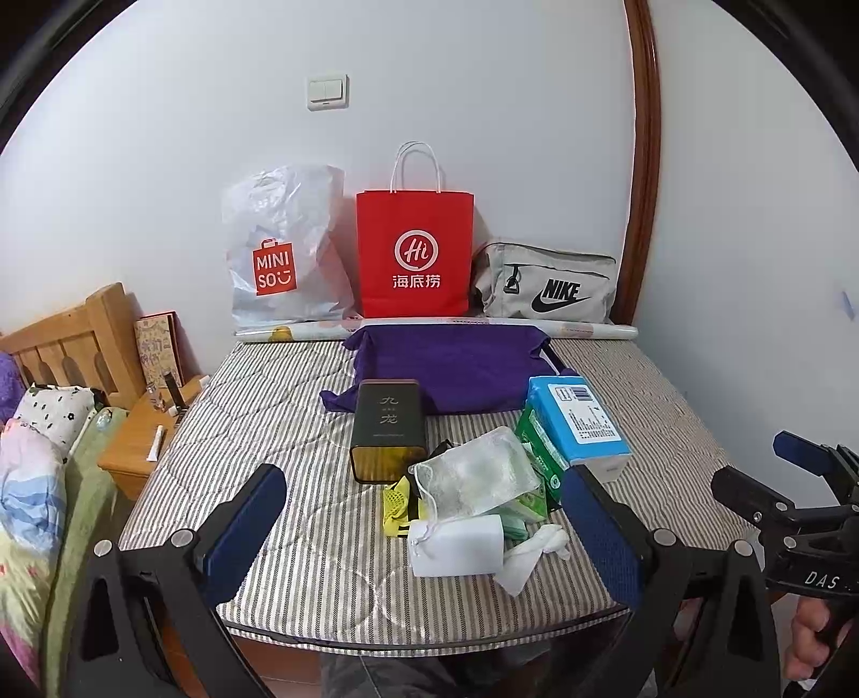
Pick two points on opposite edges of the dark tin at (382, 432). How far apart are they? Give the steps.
Physical span: about 7.8 cm
Edges: (352, 432), (426, 432)
Span in the image = 426 - 352 = 74 px
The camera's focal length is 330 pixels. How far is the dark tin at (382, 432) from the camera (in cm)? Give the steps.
Depth = focal length * physical span / span in the image = 330 * 7.8 / 74 = 34.8 cm
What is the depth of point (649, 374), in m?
0.571
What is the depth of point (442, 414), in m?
0.457
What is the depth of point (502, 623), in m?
0.224
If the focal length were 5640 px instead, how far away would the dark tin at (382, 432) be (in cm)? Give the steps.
Depth = focal length * physical span / span in the image = 5640 * 7.8 / 74 = 594.5 cm
